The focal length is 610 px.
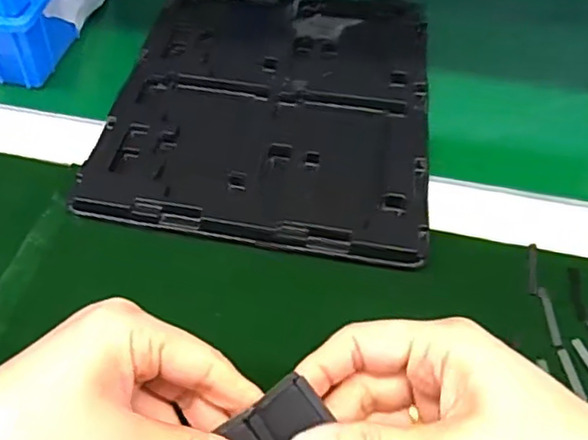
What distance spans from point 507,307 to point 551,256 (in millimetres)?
48

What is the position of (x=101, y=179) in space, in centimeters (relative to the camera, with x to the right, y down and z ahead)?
(-12.1, -2.6, 37.3)

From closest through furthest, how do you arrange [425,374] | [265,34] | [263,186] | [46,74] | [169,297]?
[425,374] < [169,297] < [263,186] < [46,74] < [265,34]

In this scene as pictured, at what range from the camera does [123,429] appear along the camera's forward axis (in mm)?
208

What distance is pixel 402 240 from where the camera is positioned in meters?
0.363

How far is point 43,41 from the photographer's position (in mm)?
428

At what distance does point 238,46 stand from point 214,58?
0.077ft

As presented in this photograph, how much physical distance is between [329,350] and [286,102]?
0.235 metres

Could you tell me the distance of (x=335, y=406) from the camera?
25.4cm

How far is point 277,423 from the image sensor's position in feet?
0.782

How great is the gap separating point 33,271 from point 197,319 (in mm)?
101

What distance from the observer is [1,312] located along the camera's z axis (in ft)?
1.073

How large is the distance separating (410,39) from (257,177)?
193 mm

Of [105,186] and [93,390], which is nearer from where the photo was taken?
[93,390]

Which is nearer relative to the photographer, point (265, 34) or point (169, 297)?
point (169, 297)

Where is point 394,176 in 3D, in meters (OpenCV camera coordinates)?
(0.062, -0.028, 0.393)

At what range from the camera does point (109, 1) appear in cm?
52.8

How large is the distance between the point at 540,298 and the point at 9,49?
0.378 meters

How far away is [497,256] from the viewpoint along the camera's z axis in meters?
0.377

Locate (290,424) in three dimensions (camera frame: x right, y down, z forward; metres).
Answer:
(-0.002, 0.078, 0.239)

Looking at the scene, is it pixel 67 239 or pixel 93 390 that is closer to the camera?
pixel 93 390

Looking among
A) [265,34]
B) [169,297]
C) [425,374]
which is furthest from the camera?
[265,34]

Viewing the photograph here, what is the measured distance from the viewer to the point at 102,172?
0.378m
